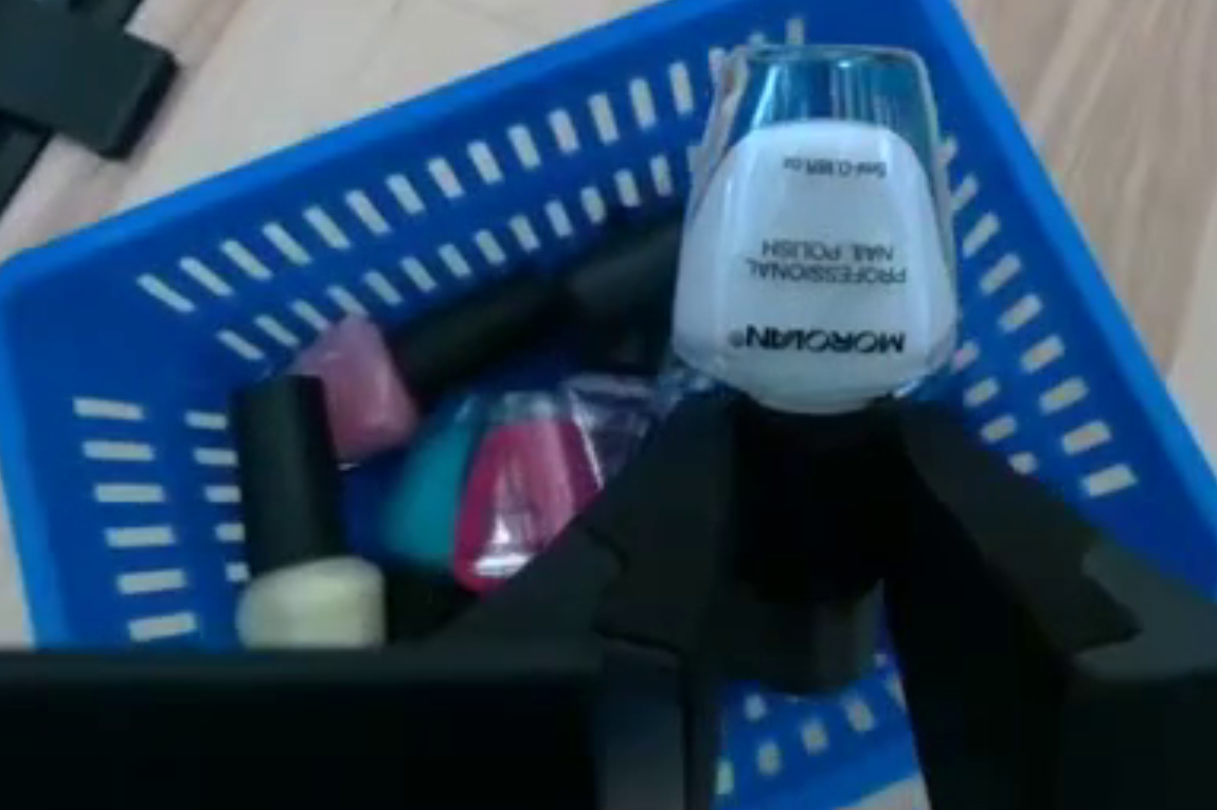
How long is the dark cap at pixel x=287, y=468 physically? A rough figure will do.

3 cm.

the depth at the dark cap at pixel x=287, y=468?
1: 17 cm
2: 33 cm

1

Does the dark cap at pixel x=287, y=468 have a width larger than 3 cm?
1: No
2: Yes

1

